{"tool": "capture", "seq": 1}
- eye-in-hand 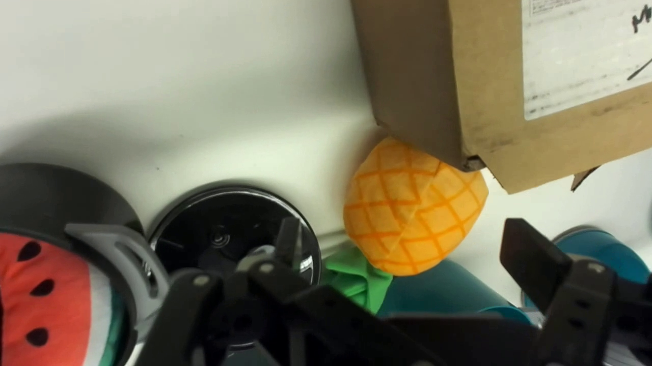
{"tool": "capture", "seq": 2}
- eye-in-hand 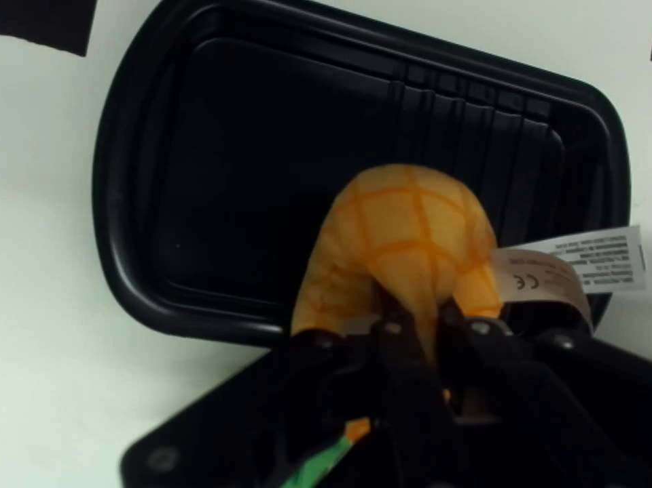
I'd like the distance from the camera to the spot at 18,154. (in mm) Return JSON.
{"result_mm": 216}
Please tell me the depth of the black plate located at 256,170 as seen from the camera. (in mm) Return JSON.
{"result_mm": 238}
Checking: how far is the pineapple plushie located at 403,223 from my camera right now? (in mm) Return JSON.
{"result_mm": 160}
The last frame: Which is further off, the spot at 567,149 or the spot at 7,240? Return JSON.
{"result": "spot at 567,149"}
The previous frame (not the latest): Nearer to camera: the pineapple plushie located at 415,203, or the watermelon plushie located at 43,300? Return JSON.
{"result": "watermelon plushie"}
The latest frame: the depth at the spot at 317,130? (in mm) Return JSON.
{"result_mm": 242}
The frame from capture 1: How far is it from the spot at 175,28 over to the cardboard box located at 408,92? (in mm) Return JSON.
{"result_mm": 133}
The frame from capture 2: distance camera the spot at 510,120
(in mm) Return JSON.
{"result_mm": 257}
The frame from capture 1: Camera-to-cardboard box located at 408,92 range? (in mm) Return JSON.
{"result_mm": 197}
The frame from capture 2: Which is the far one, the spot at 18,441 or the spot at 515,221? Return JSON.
{"result": "spot at 515,221"}
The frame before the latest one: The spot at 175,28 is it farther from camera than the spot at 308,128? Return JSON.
{"result": false}
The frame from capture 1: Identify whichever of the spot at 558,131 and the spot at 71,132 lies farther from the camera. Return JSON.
{"result": "spot at 71,132"}
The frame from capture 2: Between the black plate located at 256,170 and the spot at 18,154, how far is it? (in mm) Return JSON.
{"result_mm": 105}
